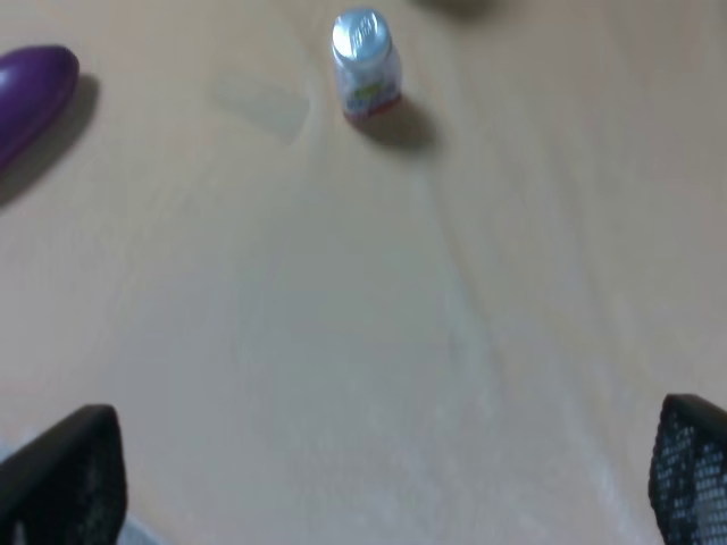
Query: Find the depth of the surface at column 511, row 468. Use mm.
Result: 424 millimetres
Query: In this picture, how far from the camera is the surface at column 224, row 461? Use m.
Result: 0.433 metres
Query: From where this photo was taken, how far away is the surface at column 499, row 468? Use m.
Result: 0.425 metres
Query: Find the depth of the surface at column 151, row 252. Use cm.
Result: 45.4 centimetres
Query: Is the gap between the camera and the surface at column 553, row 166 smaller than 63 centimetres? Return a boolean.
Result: true
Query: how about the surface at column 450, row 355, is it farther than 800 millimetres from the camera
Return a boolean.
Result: false
